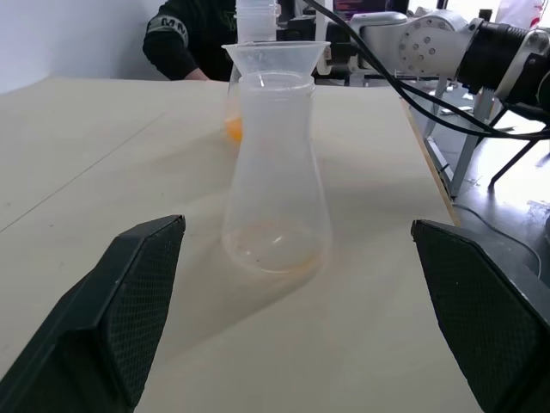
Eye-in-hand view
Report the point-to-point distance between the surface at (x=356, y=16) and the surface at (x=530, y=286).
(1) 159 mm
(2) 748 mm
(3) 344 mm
3
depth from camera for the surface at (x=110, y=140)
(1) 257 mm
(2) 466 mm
2
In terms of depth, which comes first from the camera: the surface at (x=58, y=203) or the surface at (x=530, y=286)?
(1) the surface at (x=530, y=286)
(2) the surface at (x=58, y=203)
1
